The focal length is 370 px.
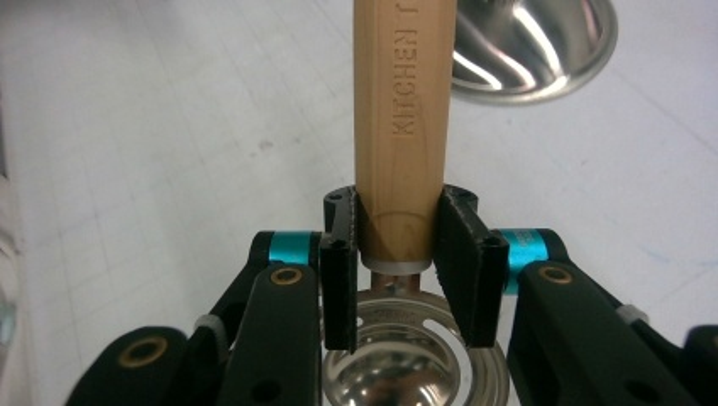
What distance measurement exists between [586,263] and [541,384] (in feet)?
0.472

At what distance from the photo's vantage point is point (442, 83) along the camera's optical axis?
0.276 ft

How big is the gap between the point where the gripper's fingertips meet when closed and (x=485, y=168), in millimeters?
117

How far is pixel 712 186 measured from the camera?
0.618 feet

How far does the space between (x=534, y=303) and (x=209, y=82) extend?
0.264 m

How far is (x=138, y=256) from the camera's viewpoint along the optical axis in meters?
0.210

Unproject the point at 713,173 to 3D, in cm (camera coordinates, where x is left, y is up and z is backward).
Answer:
(-18.6, 1.5, -19.1)

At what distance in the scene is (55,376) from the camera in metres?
0.186

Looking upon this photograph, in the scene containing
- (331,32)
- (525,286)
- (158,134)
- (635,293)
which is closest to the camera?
(525,286)

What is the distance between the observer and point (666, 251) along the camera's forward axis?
17.8 cm

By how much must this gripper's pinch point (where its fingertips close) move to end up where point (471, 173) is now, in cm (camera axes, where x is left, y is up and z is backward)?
(-5.5, 2.3, -9.5)

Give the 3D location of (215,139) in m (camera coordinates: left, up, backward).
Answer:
(0.093, 0.041, -0.240)

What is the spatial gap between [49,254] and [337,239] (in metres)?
0.231

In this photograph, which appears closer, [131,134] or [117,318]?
[117,318]

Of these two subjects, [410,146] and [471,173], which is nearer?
[410,146]

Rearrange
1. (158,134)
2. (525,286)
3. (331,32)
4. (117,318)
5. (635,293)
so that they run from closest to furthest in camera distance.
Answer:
(525,286)
(635,293)
(117,318)
(158,134)
(331,32)

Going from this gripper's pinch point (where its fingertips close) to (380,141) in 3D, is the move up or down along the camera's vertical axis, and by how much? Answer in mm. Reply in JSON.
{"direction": "up", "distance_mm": 21}

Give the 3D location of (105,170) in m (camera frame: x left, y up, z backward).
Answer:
(0.166, 0.021, -0.239)

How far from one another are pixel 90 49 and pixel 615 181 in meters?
0.383

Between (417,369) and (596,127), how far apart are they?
195 millimetres

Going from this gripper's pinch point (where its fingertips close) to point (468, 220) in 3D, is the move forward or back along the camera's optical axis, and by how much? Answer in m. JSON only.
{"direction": "back", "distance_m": 0.033}

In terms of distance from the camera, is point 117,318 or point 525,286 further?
point 117,318

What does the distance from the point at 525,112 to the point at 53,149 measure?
1.029ft

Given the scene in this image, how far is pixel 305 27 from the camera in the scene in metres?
0.275

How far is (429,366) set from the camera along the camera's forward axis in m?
0.084

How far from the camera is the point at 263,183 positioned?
0.221 m

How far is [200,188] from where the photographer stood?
0.737 ft
